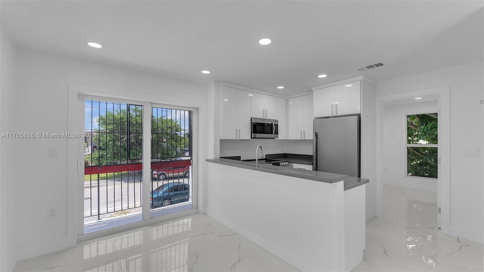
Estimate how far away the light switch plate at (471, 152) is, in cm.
283.2
